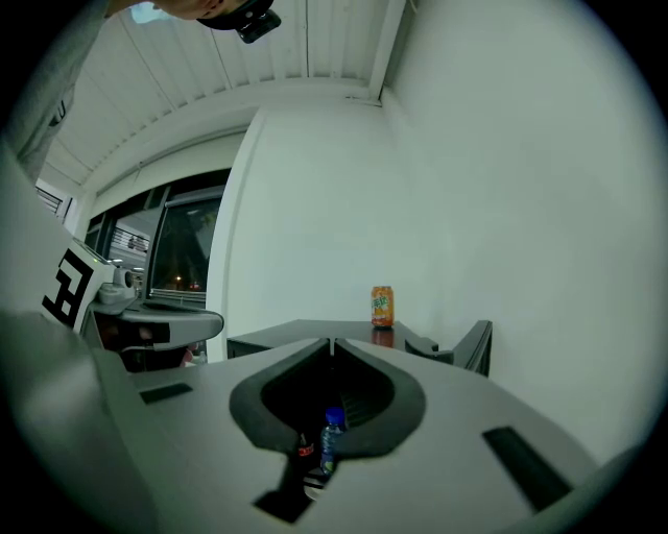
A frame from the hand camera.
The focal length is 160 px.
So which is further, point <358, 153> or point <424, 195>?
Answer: Point <358, 153>.
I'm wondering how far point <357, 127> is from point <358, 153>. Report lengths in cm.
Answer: 28.9 cm.
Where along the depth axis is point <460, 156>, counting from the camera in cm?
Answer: 46.0 cm.
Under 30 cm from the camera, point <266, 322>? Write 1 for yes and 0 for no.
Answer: 0
